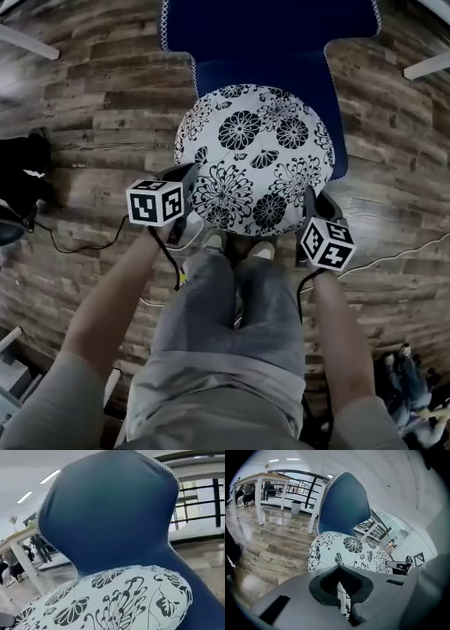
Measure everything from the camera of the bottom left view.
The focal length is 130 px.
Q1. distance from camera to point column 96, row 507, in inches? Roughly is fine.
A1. 17

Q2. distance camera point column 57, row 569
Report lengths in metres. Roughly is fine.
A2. 2.18

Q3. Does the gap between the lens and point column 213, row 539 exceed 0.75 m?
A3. yes

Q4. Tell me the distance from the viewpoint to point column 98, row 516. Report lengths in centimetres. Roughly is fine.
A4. 42

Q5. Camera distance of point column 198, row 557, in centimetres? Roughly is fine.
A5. 104

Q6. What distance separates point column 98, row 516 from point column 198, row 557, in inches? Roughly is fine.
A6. 42

